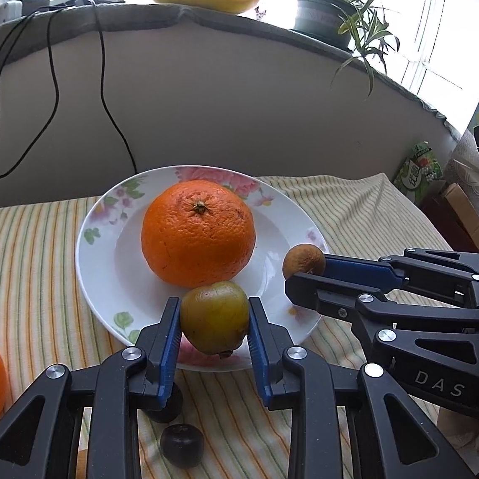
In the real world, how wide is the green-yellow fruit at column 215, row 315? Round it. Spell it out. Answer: One inch
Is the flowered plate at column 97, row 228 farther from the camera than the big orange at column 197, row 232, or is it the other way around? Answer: The flowered plate
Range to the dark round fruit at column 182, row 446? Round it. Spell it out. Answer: Four inches
